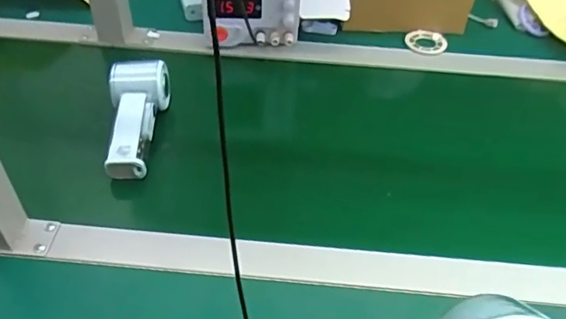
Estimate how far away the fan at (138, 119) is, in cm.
58.7
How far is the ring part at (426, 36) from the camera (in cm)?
75.8
